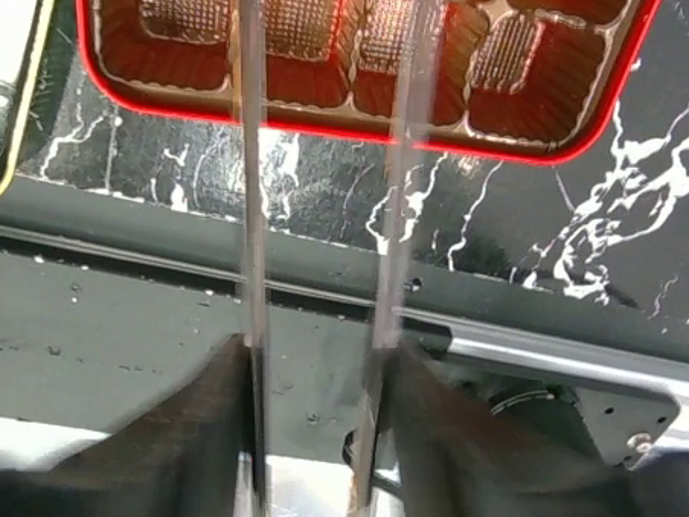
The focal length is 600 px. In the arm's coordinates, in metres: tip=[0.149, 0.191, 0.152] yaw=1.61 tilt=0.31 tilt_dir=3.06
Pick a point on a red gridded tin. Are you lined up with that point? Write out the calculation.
Red gridded tin: pixel (381, 8)
Spot straight below the gripper: (309, 145)
Error right in the picture ≈ 0.030 m
Error up in the picture ≈ 0.060 m
Picture right, in the arm's axes = (cos(yaw), sin(yaw)) = (cos(1.61), sin(1.61)) = (-0.039, 0.999)
Picture up, in the arm's axes = (-sin(yaw), cos(yaw)) = (-0.999, -0.039)
Move = error right · picture right + error up · picture up = 0.030 · (-0.039, 0.999) + 0.060 · (-0.999, -0.039) = (-0.061, 0.028) m
Goal = tip + move = (0.149, 0.191) + (-0.061, 0.028) = (0.088, 0.219) m
Length of the move = √((-0.061)² + 0.028²) = 0.067 m
Lined up (within 0.02 m)? 0.067 ≥ 0.02, so no
